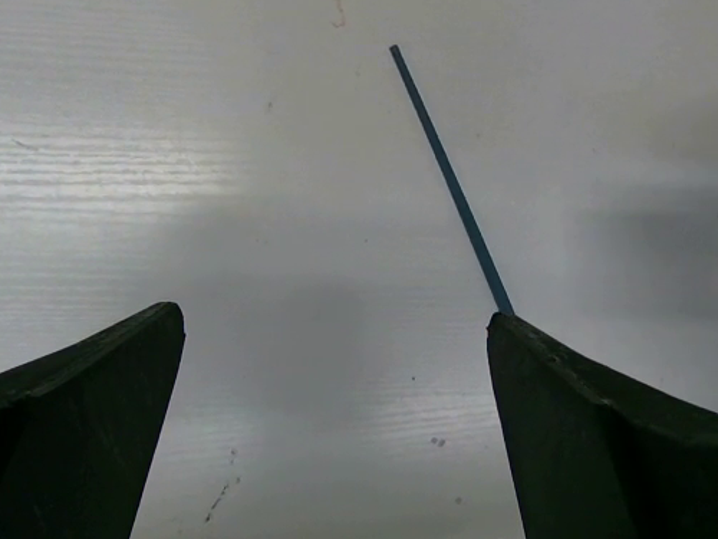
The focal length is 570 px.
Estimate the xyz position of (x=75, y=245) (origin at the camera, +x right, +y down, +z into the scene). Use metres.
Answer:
(-0.135, -0.012, 0.266)

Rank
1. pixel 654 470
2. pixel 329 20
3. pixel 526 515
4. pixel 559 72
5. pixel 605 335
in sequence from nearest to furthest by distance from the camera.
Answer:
pixel 654 470
pixel 526 515
pixel 329 20
pixel 559 72
pixel 605 335

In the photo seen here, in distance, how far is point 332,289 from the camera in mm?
304

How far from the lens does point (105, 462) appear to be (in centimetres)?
10.5

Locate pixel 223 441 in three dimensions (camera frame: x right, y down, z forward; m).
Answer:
(-0.071, 0.089, 0.294)

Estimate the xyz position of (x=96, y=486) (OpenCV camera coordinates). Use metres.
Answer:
(-0.048, 0.039, 0.102)

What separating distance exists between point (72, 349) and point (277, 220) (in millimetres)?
190

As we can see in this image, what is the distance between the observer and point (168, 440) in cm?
28.6

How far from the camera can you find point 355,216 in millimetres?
304

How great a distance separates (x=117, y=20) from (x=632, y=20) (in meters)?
0.297

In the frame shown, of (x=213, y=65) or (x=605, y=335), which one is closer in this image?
(x=213, y=65)

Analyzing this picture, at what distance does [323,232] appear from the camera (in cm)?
30.0

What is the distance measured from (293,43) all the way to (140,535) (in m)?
0.262

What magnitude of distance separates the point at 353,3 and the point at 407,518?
288 millimetres

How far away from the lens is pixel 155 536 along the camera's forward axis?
0.288 m

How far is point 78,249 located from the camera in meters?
0.266

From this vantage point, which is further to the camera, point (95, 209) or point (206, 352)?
point (206, 352)

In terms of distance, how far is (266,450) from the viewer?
0.301 metres

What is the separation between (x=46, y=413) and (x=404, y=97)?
0.260 m

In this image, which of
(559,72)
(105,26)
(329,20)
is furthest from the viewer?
(559,72)

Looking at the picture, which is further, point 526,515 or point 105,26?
point 105,26

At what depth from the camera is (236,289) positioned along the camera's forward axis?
0.289 m
